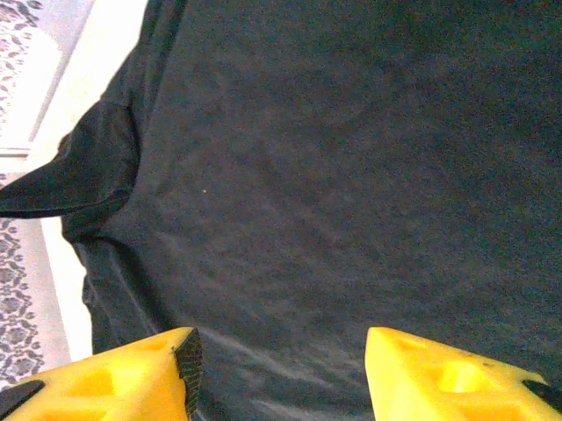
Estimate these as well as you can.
Operator: Which is further off, the point at (264, 167) or the point at (457, 393)?
Options: the point at (457, 393) | the point at (264, 167)
Robot: the point at (264, 167)
Operator: depth from camera for the point at (107, 241)
Options: 20.1 cm | 43.1 cm
Robot: 43.1 cm
Operator: Tell me whether the point at (45, 146) is closer to the camera than the point at (191, 272).
Options: No | Yes
Robot: No
